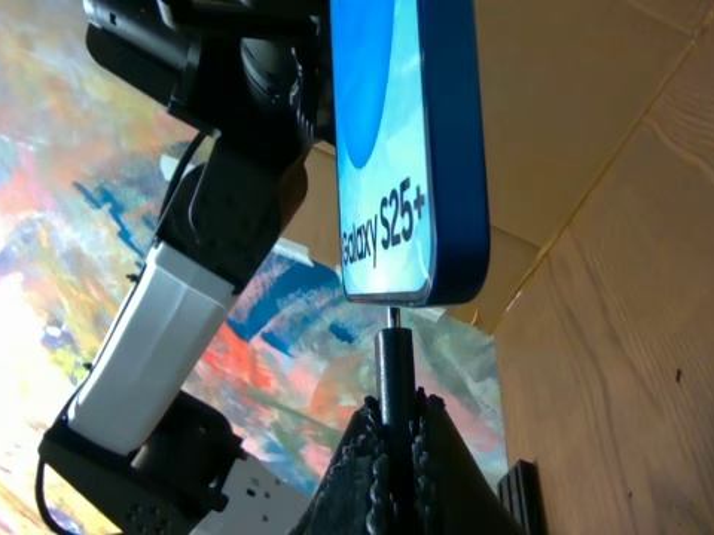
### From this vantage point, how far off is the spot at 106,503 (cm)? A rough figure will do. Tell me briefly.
It's 34 cm away.

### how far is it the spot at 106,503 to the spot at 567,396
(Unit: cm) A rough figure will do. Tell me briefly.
Roughly 52 cm.

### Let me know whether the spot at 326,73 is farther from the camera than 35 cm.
no

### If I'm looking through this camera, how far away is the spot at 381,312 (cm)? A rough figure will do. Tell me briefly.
It's roughly 102 cm from the lens.

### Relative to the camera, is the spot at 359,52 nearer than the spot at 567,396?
yes

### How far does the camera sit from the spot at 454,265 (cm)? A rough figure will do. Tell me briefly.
Roughly 6 cm from the viewpoint.

